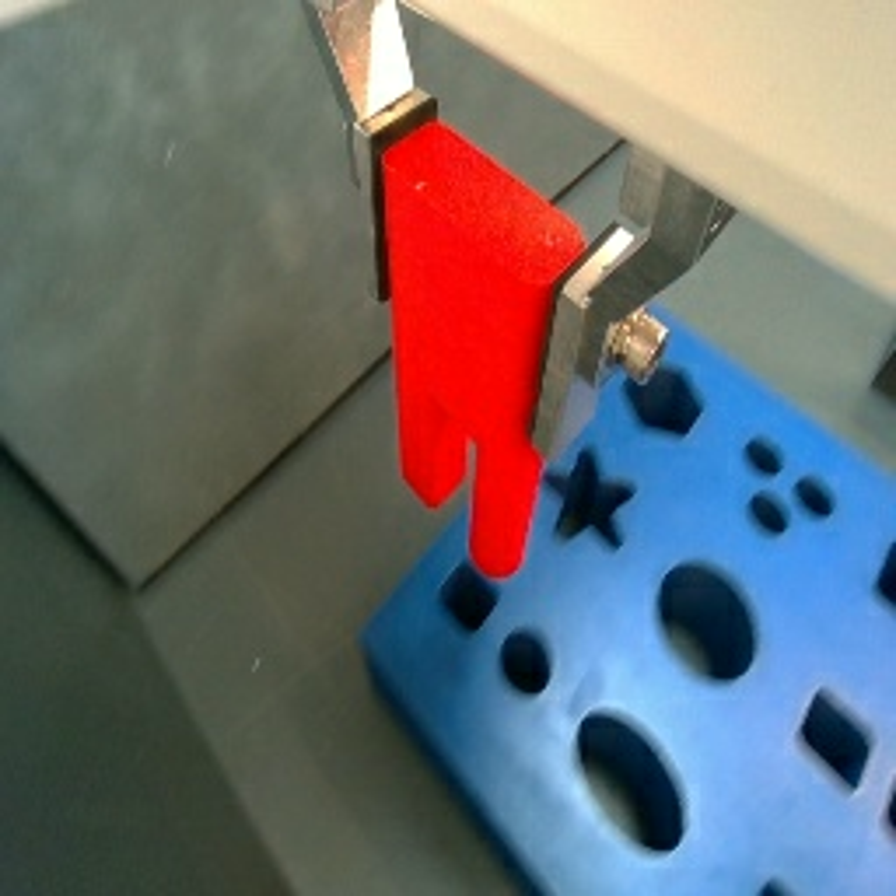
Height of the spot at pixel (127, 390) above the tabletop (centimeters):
5.9
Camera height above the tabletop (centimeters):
28.0
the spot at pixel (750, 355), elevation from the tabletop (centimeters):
0.0
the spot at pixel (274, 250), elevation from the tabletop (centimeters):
6.8
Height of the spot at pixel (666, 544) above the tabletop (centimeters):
5.0
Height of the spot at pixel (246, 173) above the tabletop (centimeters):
9.6
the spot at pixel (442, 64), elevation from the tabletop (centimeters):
9.1
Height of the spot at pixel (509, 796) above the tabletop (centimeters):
5.0
